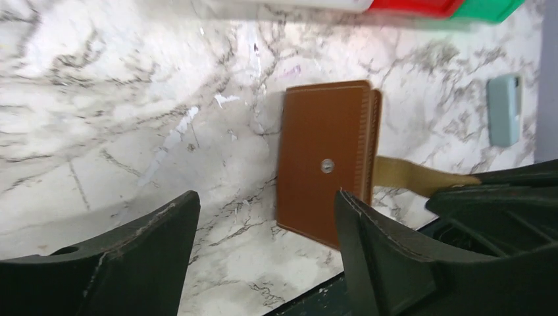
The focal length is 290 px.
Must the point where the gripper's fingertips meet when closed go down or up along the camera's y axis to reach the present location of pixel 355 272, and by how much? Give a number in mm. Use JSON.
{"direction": "down", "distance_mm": 25}

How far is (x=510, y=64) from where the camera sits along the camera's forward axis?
44.7 centimetres

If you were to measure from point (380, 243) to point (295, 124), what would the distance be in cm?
13.4

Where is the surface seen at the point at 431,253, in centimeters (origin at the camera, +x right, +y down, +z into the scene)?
(3.6, 2.2, 6.9)

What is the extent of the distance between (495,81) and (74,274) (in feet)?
1.675

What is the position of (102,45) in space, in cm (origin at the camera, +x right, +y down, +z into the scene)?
(-9.8, -6.3, 15.4)

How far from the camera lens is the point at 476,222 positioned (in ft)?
0.501

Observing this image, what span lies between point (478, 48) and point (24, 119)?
1.579ft

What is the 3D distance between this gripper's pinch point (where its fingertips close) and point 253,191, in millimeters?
68

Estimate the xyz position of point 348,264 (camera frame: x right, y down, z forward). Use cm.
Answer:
(2.9, 4.5, 12.2)

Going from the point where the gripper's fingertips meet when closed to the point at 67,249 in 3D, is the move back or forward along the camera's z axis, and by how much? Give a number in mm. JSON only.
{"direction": "back", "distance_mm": 71}

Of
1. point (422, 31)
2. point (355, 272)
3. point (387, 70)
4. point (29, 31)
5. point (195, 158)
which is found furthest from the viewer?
point (422, 31)

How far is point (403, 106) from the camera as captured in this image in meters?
0.305

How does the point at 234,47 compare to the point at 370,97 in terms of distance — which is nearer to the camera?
the point at 370,97

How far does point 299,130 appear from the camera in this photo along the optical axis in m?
0.204

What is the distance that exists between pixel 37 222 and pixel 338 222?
0.155 meters

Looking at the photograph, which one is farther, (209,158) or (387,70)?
(387,70)

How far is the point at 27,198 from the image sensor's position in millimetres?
144

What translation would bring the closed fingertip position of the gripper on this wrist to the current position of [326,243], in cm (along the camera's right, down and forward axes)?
(3.6, 3.6, 4.0)

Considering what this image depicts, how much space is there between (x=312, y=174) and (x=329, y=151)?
0.82 inches

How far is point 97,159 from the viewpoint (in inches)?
6.22

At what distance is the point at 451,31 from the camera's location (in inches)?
13.50

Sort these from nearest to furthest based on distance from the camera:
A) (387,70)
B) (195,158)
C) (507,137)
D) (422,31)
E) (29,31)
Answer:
(29,31), (195,158), (387,70), (422,31), (507,137)

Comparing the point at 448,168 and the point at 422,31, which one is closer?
the point at 422,31

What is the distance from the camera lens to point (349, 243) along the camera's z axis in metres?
0.120

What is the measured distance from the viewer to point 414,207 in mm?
338

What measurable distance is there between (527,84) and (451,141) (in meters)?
0.264
